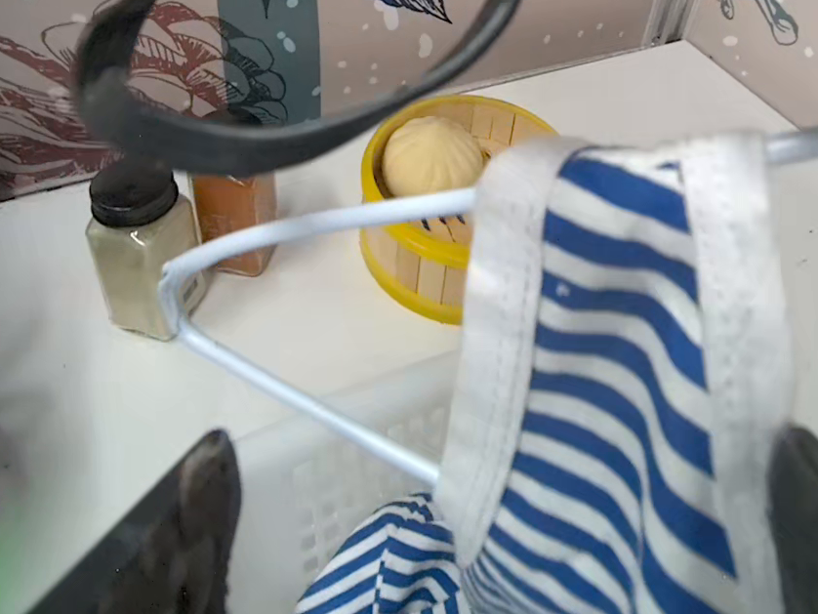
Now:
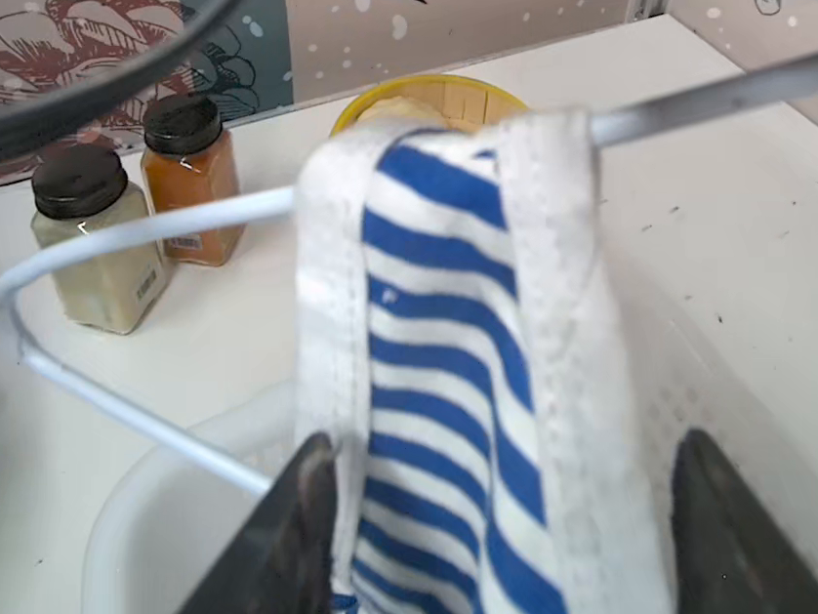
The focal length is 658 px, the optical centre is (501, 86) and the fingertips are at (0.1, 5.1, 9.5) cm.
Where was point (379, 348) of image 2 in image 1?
[544, 336]
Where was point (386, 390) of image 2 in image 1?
[544, 374]
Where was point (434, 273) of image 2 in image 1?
[608, 270]
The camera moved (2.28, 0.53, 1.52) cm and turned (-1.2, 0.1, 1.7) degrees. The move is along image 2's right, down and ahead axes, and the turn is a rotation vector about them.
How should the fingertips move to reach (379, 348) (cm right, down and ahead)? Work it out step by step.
Same point in image 1: (544, 336)
Lens distortion: small
Corrected for the turn = (544, 336) rotated by (1.2, -0.1, -1.7) degrees = (550, 319)
Parallax in x = 550 - 379 = 171 px
Pixels from centre = 550 - 501 = 49 px
Depth = (focal length * move right - pixels from centre * move ahead) / parallax = (658 * 2.28 - 49 * 1.52) / 171 = (1500.24 - 74.48) / 171 = 1425.76 / 171 = 8.3 cm
Right of the camera ≈ -1.6 cm
Down from the camera ≈ 3.1 cm
Offset = (right, down, depth) - fingertips = (-1.6, 3.1, 8.3) - (0.1, 5.1, 9.5) = (-1.7, -2.0, -1.2) cm
Is that point where the fingertips would close? no
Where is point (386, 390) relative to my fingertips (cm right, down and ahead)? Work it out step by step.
Same point in image 1: (544, 374)
Lens distortion: small
Corrected for the turn = (544, 374) rotated by (1.2, -0.1, -1.7) degrees = (551, 356)
Parallax in x = 551 - 386 = 165 px
Pixels from centre = 551 - 501 = 50 px
Depth = (focal length * move right - pixels from centre * move ahead) / parallax = (658 * 2.28 - 50 * 1.52) / 165 = (1500.24 - 76) / 165 = 1424.24 / 165 = 8.6 cm
Right of the camera ≈ -1.5 cm
Down from the camera ≈ 3.7 cm
Offset = (right, down, depth) - fingertips = (-1.5, 3.7, 8.6) - (0.1, 5.1, 9.5) = (-1.6, -1.4, -0.9) cm
Is that point where the fingertips would close? maybe
